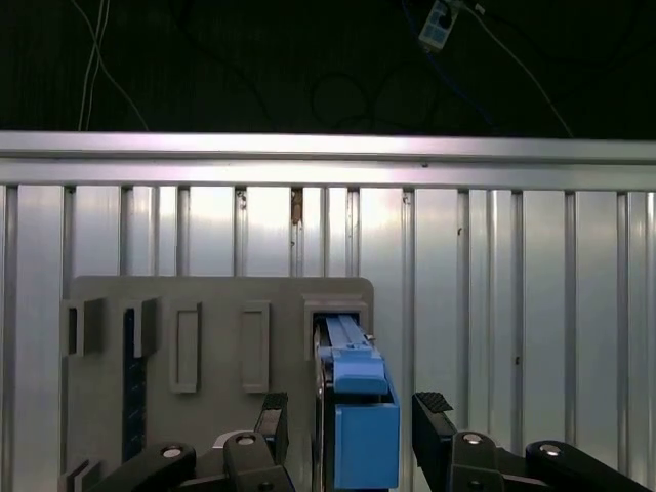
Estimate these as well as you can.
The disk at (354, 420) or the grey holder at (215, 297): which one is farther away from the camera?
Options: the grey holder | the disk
the grey holder
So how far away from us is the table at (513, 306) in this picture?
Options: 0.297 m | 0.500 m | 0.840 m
0.297 m
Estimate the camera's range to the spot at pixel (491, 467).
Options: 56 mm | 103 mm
103 mm
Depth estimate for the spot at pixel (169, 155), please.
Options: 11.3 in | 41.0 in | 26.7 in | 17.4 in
11.3 in
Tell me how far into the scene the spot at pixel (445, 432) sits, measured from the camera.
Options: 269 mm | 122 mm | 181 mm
122 mm
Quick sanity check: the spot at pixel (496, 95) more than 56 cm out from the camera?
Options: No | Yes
Yes
